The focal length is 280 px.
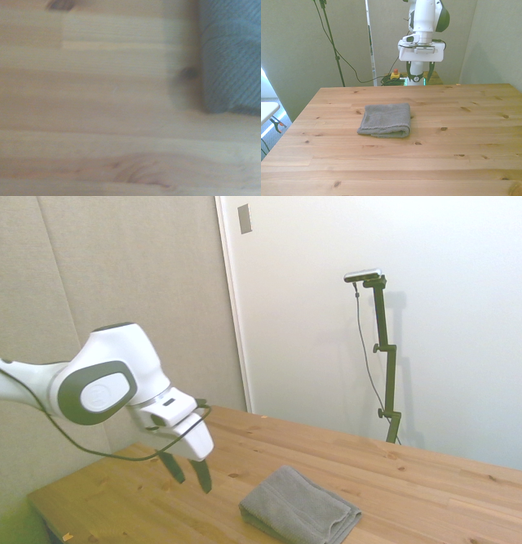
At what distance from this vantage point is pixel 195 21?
26.6 centimetres

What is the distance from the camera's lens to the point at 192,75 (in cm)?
24.9

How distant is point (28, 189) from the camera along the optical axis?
21.0cm

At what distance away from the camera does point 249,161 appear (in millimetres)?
233

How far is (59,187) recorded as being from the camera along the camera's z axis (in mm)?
212

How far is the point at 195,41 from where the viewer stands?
259 millimetres
